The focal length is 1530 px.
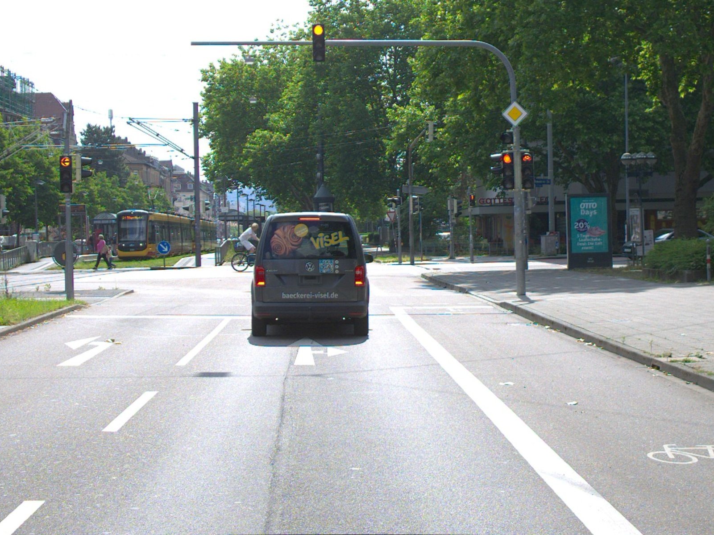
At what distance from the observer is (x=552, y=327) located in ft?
80.8

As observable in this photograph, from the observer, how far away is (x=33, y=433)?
11.7 metres

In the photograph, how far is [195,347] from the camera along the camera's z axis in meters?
20.6

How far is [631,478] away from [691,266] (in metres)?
26.9

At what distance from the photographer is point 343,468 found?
9913 mm

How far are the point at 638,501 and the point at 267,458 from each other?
9.01 ft

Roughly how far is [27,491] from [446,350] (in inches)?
442

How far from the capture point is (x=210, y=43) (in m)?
33.0

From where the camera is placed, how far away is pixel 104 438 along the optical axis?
37.5 ft

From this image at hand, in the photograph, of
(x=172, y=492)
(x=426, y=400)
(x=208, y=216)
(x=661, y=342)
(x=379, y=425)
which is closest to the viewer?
(x=172, y=492)

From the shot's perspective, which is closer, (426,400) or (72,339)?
(426,400)

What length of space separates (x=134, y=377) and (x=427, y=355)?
4297mm

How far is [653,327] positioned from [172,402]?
9.94 meters

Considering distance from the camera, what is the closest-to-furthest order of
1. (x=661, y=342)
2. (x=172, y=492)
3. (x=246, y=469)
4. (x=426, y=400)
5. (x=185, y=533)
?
1. (x=185, y=533)
2. (x=172, y=492)
3. (x=246, y=469)
4. (x=426, y=400)
5. (x=661, y=342)

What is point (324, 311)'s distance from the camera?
2190 cm

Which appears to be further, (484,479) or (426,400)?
(426,400)

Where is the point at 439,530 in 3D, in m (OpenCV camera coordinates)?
(0.43, 1.38, 8.05)

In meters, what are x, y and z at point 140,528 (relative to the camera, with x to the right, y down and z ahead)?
(-1.13, 1.35, 7.99)

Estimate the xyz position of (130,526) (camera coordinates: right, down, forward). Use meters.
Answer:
(-1.19, 1.35, 8.02)

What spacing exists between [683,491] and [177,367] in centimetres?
925

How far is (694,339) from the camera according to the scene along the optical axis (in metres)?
19.8

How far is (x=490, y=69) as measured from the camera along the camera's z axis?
59163 millimetres
